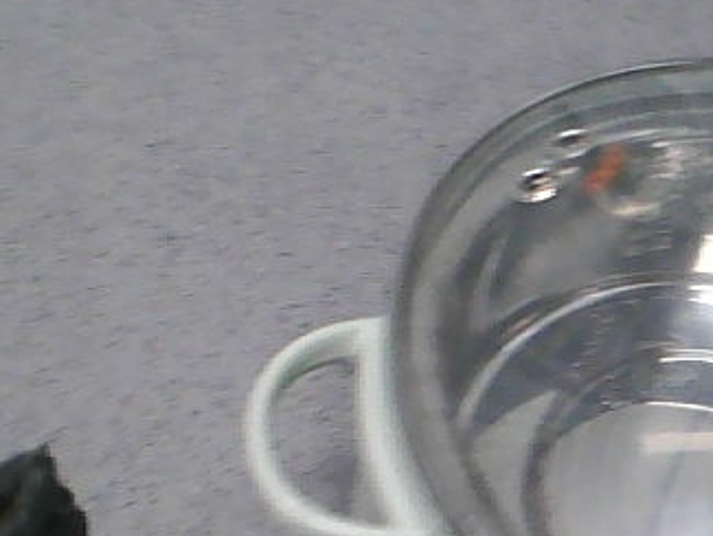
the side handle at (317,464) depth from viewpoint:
42.1 centimeters
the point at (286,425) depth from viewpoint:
43.5 centimeters
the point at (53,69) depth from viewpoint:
59.6 centimeters
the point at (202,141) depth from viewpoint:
55.7 centimeters
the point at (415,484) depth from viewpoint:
26.7 centimeters
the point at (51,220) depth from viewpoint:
51.5 centimeters
